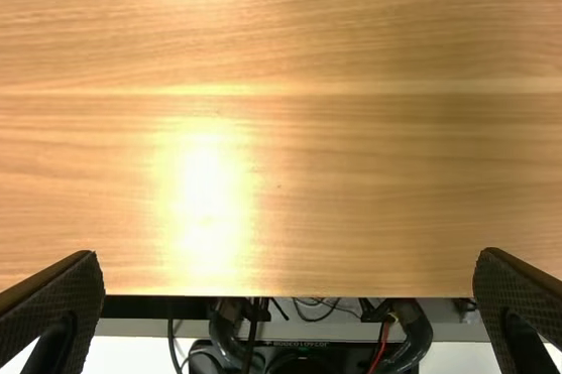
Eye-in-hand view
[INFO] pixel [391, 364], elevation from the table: 1.7 centimetres.
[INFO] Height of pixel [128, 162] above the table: 0.0 centimetres.
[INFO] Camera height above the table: 33.1 centimetres.
